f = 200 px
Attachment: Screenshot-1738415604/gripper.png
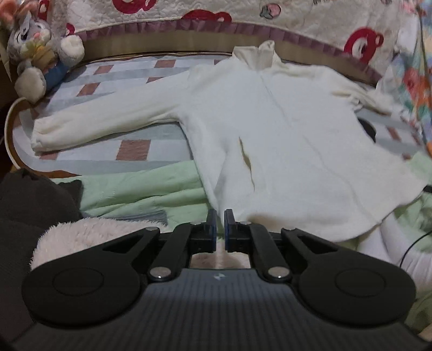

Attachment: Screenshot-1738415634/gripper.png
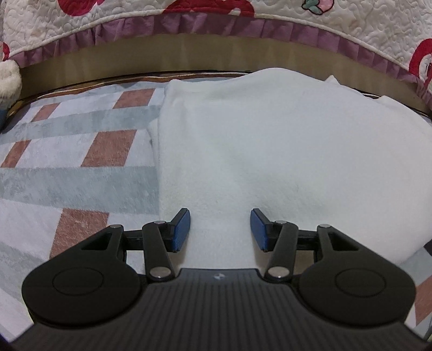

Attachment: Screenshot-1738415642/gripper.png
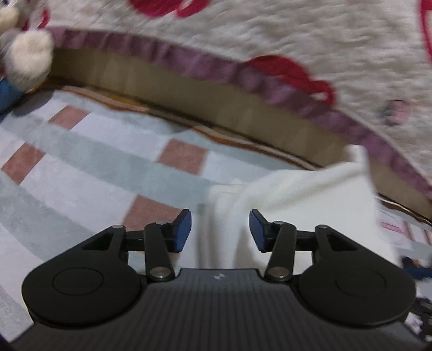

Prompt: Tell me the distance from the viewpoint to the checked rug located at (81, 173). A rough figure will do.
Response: 0.23 meters.

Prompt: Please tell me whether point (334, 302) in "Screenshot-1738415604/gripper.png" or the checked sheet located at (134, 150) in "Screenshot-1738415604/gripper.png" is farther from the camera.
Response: The checked sheet located at (134, 150) in "Screenshot-1738415604/gripper.png".

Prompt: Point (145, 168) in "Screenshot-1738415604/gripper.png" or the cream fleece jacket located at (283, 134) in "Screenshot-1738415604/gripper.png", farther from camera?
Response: The cream fleece jacket located at (283, 134) in "Screenshot-1738415604/gripper.png".

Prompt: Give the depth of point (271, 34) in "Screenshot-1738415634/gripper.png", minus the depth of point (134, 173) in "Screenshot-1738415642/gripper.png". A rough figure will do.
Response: 0.08 meters.

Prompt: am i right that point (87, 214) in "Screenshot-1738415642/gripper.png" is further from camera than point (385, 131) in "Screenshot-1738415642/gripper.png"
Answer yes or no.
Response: No.

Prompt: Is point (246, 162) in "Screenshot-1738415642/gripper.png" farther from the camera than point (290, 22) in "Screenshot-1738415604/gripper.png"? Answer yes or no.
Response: No.

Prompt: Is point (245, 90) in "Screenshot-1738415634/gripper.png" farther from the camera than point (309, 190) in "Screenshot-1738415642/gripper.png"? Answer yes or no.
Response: Yes.

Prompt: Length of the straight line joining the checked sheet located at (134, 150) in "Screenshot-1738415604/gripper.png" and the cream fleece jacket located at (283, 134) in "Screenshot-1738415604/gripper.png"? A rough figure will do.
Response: 0.32 meters.

